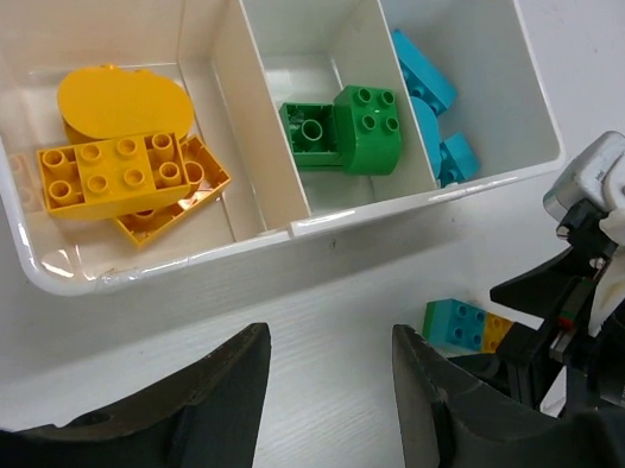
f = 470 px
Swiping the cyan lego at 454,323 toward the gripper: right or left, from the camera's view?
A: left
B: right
A

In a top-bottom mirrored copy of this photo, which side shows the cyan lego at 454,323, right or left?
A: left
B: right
B

